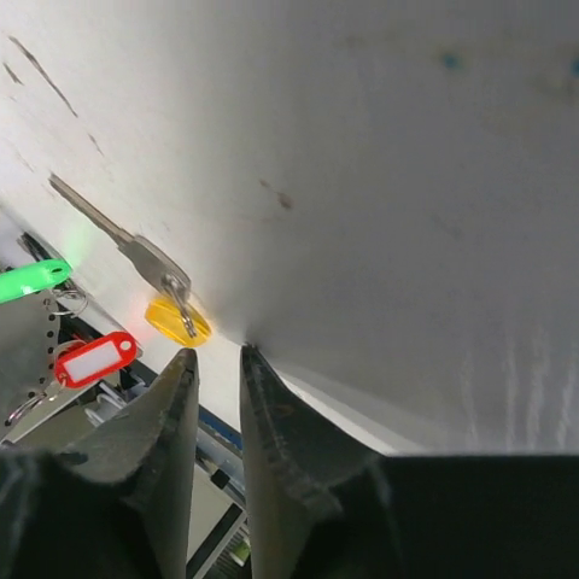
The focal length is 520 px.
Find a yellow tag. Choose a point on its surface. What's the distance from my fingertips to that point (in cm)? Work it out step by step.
Where the fingertips would meet: at (219, 356), depth ≈ 14.9 cm
Yellow tag: at (161, 314), depth ≈ 17.4 cm
Ahead = object depth − fingertip depth = 17.4 − 14.9 = 2.5 cm
Right of the fingertips ≈ -2.0 cm
Down from the fingertips ≈ -1.1 cm
Distance = √(ahead² + right² + down²) = √(2.5² + (-2.0)² + (-1.1)²) = 3.4 cm
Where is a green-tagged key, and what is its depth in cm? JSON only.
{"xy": [33, 278], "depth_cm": 25.5}
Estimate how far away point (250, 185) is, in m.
0.079
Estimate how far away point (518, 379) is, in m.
0.071
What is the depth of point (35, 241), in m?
0.287
